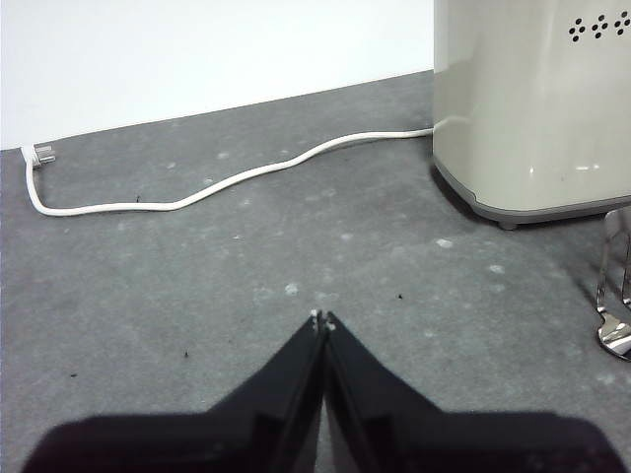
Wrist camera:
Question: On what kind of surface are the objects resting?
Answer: A dark grey, speckled surface.

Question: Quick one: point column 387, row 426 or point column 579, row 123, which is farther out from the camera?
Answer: Point column 579, row 123.

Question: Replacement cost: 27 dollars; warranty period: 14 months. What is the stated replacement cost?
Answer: The stated replacement cost is 27 dollars.

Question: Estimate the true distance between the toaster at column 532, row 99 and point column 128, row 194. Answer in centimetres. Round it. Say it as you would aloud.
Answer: Forty-one centimetres.

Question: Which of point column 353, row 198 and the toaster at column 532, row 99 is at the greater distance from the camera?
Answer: Point column 353, row 198.

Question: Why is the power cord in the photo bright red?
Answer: The power cord is not red; it is white.

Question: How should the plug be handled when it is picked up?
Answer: Grip the plug body, not the cord.

